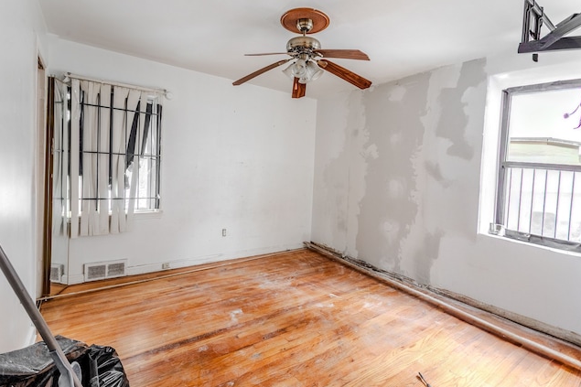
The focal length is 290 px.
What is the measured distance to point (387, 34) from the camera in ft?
8.02

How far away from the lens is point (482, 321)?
254 centimetres

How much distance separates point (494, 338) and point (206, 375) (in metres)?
2.25

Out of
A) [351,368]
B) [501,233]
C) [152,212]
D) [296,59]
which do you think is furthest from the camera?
[152,212]

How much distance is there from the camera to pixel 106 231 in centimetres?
318

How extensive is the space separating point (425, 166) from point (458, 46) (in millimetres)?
1208

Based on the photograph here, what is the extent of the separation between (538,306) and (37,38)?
4494 mm

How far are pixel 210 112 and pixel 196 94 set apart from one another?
279 mm

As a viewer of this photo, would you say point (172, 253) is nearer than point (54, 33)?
No

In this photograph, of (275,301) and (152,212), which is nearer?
(275,301)

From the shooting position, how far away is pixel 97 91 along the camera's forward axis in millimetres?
3042

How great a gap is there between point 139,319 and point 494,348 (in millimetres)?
2861

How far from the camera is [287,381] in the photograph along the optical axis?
6.04 ft

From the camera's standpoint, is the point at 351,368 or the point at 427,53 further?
the point at 427,53

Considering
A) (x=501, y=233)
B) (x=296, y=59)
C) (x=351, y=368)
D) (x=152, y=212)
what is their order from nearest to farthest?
(x=351, y=368), (x=296, y=59), (x=501, y=233), (x=152, y=212)

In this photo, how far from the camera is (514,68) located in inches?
102

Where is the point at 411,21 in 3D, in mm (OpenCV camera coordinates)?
(913, -1301, 2225)

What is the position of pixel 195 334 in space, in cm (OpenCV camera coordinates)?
(-75, 110, 231)

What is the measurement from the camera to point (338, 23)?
90.2 inches

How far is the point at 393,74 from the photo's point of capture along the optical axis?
3.42 m

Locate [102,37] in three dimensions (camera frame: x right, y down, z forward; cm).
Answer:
(-179, -148, 281)

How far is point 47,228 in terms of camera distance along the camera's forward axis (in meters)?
2.81

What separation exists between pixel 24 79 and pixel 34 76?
369 millimetres
